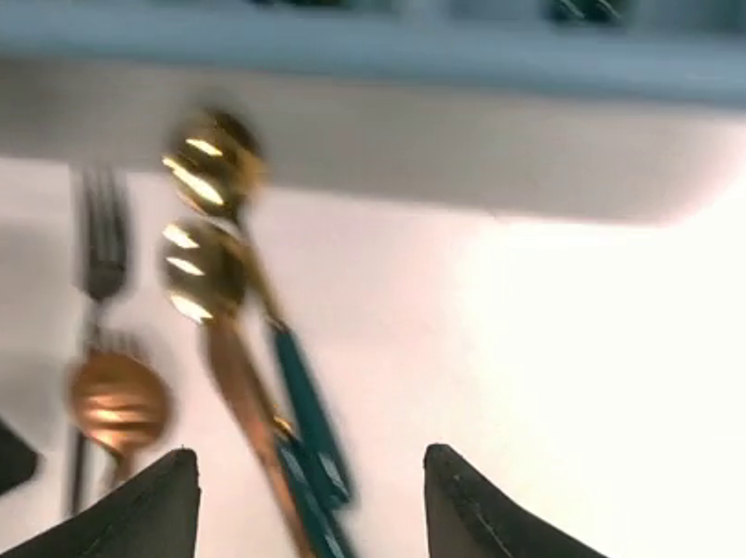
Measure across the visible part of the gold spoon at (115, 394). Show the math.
Actual span ≈ 4.9 cm
Endpoints: (92, 351), (144, 448)
Apparent span = √((144 - 92)² + (448 - 351)²) = 110 px
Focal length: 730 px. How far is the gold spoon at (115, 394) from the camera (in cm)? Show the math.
Distance = focal length · actual span / apparent span = 730 · 4.9 / 110 = 32.5 cm
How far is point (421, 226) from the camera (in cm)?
31.1
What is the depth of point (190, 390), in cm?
33.1
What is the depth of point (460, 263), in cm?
30.7
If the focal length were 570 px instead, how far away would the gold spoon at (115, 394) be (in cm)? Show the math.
Distance = focal length · actual span / apparent span = 570 · 4.9 / 110 = 25.4 cm
